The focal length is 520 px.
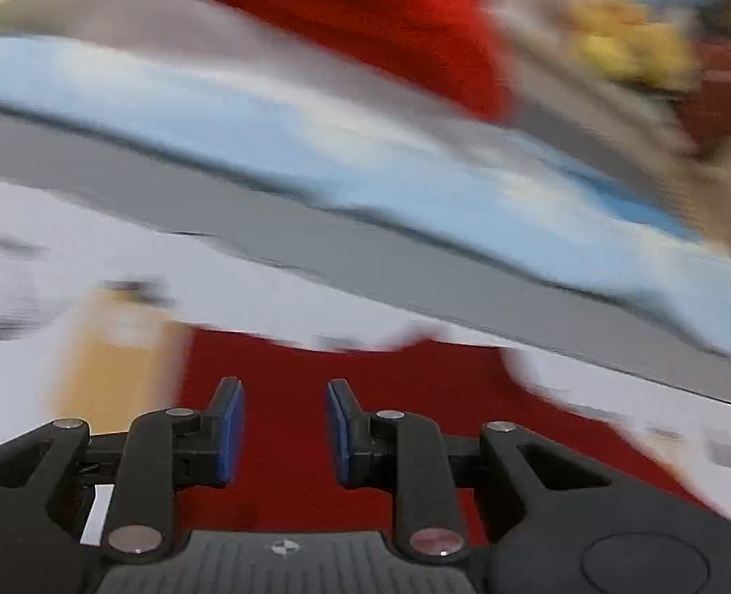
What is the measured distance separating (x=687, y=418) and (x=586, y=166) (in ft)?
1.68

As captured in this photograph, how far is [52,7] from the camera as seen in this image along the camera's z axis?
40.7cm

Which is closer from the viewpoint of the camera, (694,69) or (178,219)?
(178,219)

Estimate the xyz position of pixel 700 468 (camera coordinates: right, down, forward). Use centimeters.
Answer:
(42.8, 21.6, 51.1)

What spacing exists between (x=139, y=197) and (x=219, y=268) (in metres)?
0.10

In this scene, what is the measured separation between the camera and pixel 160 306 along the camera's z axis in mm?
335

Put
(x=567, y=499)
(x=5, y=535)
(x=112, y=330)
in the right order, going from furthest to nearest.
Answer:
(x=112, y=330)
(x=567, y=499)
(x=5, y=535)

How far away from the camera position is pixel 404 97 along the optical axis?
0.60 meters

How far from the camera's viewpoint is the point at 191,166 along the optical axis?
0.45 meters

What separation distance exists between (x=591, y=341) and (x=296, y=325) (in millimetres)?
365

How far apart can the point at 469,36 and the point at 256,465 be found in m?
0.53

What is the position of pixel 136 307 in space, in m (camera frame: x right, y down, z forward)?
(-0.157, 0.008, 0.326)

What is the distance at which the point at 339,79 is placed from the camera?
22.70 inches

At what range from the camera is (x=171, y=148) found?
17.15 inches

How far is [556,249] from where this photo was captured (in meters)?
0.62

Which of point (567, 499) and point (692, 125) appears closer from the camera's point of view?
point (567, 499)

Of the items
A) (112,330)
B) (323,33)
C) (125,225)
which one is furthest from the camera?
(323,33)

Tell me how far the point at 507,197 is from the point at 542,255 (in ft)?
0.29

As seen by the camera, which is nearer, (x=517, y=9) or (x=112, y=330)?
(x=112, y=330)

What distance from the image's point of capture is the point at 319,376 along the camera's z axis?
0.36 meters

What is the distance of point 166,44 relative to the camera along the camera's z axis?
488mm

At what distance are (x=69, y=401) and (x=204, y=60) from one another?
1.349 feet

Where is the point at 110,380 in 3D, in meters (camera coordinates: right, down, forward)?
(-0.157, 0.055, 0.286)
